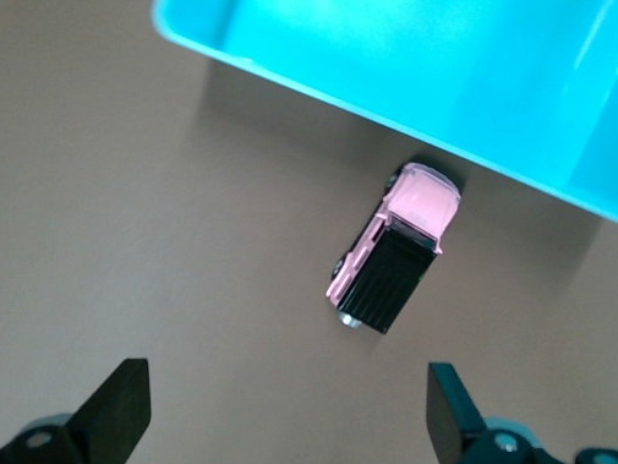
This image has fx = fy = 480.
(1) Looking at the image, how far left or right of the fingertips is the turquoise bin near (531, 38) in m?
Solution: 0.177 m right
(2) how far do the fingers have to go forward to get to the turquoise bin near (531, 38)
Answer in m.
Solution: 0.226 m
